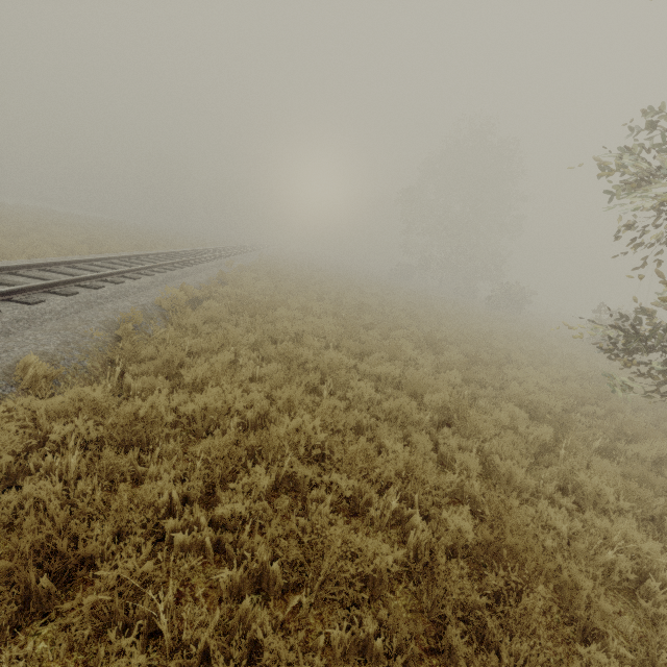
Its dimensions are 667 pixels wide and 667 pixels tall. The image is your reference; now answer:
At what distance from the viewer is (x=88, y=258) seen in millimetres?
11281

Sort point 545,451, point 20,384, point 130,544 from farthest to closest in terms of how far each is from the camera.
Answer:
point 545,451 > point 20,384 > point 130,544

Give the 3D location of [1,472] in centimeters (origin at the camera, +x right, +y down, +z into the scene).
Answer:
(-336, 141, 337)

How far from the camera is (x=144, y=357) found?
638 cm

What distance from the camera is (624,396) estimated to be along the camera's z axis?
36.4 feet

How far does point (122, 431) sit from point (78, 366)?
6.82 feet

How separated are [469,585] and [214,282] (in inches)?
499

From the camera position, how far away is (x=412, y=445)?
5.36 meters

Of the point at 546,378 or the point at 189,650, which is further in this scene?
the point at 546,378

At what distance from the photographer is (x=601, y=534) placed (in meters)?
3.95

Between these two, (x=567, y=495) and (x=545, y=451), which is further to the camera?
(x=545, y=451)

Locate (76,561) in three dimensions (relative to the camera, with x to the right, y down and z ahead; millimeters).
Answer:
(-1942, 1722, 2521)

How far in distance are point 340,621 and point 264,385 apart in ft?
12.0

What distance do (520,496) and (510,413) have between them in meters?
2.08

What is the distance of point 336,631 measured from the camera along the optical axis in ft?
8.28

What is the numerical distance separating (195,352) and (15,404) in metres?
3.68

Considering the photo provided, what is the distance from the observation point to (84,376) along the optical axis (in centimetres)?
538

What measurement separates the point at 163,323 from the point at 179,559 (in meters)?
6.64

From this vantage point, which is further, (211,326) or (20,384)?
(211,326)

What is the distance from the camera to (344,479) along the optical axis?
405 cm

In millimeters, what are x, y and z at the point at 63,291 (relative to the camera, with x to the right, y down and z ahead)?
(-6244, -974, 7699)

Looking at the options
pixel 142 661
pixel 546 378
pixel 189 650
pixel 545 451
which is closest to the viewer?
pixel 142 661

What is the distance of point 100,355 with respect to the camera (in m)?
5.98
